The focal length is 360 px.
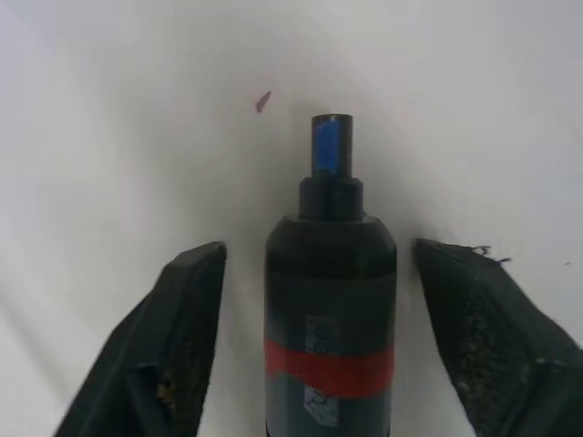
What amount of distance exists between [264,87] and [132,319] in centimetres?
6.9

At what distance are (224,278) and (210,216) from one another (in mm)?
19

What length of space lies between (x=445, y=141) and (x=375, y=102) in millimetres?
21

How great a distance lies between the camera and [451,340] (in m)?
0.08

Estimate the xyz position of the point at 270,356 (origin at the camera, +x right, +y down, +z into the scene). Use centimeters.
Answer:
(-0.5, 3.3, 8.8)

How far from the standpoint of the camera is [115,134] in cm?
11.0

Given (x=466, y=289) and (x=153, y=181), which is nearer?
(x=466, y=289)

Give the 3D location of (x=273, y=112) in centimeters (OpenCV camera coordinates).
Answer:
(-0.5, -3.1, 10.2)

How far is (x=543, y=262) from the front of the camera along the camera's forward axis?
0.09 metres

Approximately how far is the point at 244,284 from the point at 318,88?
0.06 m

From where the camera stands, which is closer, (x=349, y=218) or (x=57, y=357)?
(x=349, y=218)

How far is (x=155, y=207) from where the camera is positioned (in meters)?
0.11

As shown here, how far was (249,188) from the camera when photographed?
105mm

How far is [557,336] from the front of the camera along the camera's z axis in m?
0.06

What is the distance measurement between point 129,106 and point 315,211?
0.222 feet

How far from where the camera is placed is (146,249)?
111 millimetres

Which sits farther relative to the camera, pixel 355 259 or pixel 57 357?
pixel 57 357

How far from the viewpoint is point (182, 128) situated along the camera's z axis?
107 mm

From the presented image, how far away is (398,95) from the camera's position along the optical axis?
3.80 inches

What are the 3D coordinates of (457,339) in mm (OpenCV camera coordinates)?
(36, 26, 79)

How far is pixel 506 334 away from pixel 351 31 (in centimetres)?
8.2
